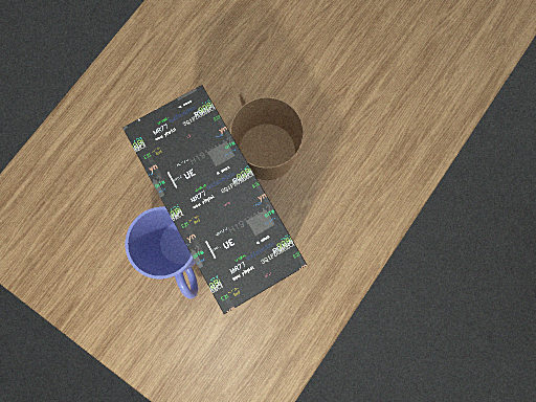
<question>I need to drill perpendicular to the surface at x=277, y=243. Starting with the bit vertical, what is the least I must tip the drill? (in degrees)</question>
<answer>0</answer>
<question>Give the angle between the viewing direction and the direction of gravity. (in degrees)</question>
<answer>7</answer>
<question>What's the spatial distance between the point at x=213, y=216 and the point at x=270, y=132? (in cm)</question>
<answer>26</answer>
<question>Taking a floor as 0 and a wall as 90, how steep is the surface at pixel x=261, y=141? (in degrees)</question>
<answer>0</answer>
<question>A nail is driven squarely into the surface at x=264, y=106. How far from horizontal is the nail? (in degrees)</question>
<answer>0</answer>
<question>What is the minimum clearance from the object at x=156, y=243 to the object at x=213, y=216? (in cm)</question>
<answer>1</answer>
